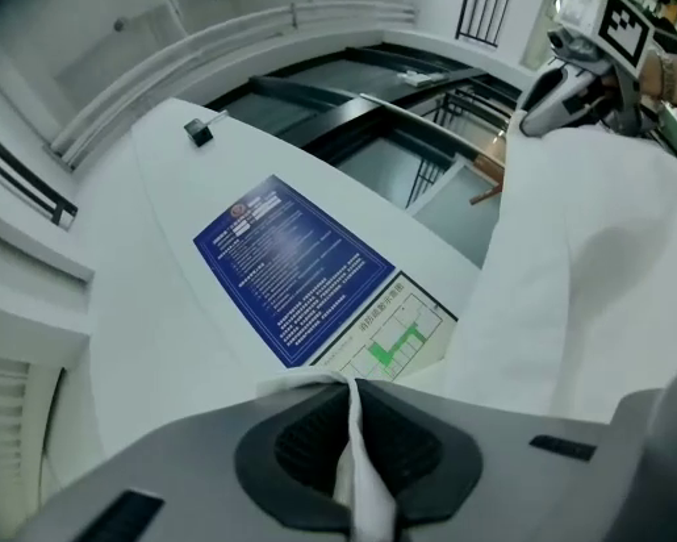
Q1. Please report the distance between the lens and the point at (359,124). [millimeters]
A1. 1156 millimeters

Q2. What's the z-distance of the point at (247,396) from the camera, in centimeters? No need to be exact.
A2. 34 centimeters

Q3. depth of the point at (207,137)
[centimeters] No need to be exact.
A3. 71 centimeters

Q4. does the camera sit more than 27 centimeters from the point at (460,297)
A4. Yes

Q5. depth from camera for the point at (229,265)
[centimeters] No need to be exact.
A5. 45 centimeters

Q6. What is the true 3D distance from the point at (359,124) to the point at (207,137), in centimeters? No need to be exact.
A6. 92 centimeters

